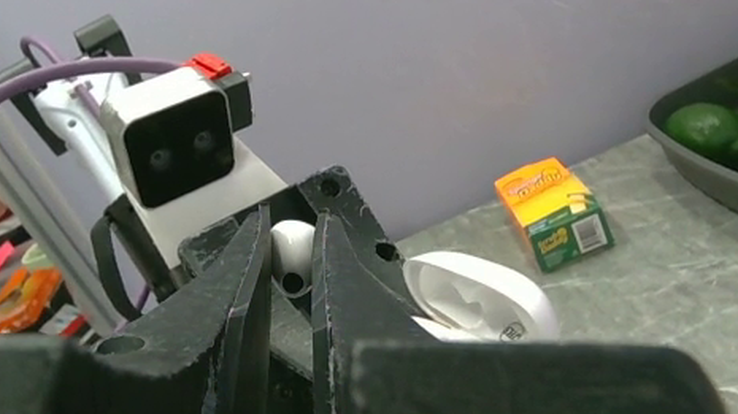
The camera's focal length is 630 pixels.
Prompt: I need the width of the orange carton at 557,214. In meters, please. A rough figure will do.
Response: 0.07 m.

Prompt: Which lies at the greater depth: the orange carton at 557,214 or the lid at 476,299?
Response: The orange carton.

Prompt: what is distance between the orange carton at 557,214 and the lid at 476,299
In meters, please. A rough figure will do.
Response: 0.45 m.

